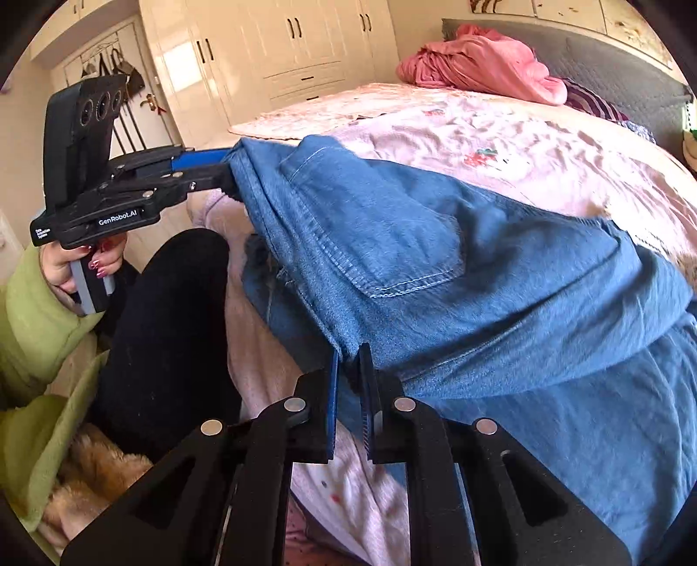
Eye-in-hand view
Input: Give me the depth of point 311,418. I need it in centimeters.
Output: 7.2 cm
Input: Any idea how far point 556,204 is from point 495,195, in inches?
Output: 4.1 in
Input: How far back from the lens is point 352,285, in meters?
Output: 0.130 m
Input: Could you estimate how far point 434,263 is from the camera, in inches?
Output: 5.4 in
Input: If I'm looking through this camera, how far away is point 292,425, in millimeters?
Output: 68 mm
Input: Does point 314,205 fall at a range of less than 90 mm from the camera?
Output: Nope
